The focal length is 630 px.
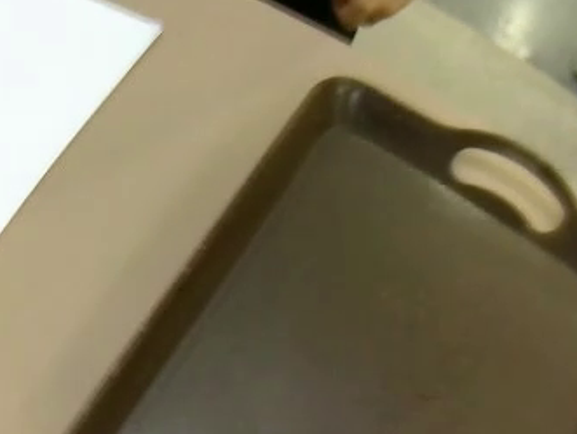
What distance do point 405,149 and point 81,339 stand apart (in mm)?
236

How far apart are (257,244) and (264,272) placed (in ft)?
0.059

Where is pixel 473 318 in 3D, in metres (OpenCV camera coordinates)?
(0.115, 0.060, 0.373)

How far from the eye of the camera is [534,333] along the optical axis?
0.375 m

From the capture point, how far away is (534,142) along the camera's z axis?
1.608 meters

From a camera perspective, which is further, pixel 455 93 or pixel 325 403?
pixel 455 93

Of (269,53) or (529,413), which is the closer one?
(529,413)

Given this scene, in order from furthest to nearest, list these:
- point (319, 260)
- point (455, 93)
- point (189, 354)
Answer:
1. point (455, 93)
2. point (319, 260)
3. point (189, 354)

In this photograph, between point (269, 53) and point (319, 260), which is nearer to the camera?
point (319, 260)

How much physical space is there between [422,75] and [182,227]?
1364 millimetres

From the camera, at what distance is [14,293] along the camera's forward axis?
1.129ft

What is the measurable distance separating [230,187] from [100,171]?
83 mm

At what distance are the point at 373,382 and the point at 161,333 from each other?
12.3cm

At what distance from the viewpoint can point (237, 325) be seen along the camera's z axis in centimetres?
35.1

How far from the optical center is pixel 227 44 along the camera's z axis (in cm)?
43.6

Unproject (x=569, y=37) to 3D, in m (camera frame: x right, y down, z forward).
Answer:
(0.890, -0.570, 1.798)

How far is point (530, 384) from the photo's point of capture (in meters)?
0.361

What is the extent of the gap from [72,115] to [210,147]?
0.095m

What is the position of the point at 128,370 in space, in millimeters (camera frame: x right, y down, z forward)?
(-83, 80, 315)

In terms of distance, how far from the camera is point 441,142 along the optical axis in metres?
0.403

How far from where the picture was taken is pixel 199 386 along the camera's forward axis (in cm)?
33.4

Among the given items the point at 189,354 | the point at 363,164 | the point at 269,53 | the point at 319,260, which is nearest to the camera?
the point at 189,354

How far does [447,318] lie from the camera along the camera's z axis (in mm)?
370
